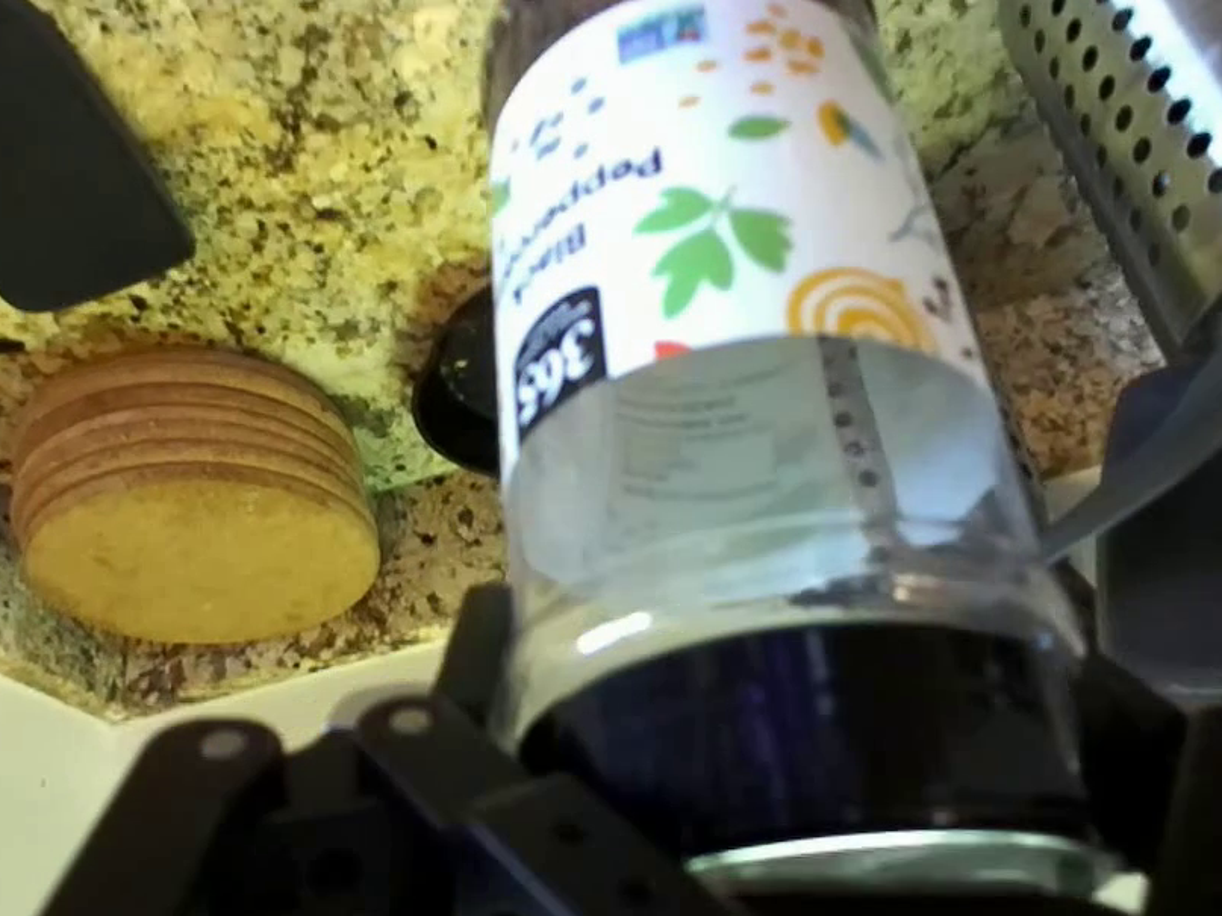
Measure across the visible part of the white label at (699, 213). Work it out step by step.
Physical span ≈ 6.4 cm
Edge pixels: (492, 255), (918, 170)
Span in pixels = √((918 - 492)² + (255 - 170)²) = 434 px
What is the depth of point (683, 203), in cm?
14.6
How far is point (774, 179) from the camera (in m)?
0.146
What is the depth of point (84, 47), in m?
0.407
